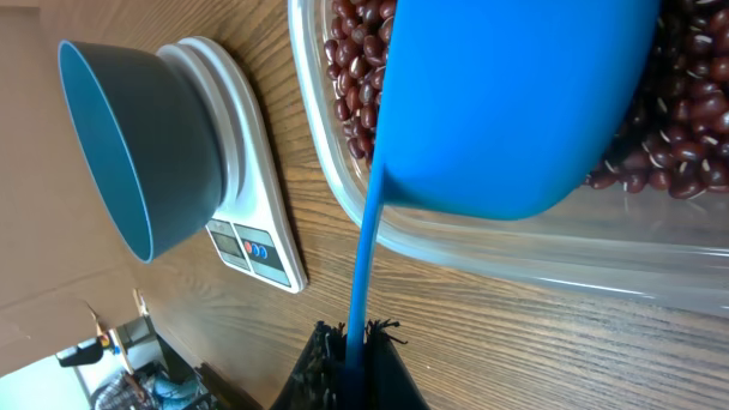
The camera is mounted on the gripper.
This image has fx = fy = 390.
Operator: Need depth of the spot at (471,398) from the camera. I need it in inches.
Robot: 9.3 in
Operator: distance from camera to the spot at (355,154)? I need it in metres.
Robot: 0.140 m
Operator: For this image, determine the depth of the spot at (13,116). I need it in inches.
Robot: 33.0 in
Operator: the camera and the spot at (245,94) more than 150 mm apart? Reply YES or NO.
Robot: YES
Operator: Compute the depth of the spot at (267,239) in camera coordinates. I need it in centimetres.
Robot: 32.0 cm
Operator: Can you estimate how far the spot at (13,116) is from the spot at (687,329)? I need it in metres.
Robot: 1.153 m
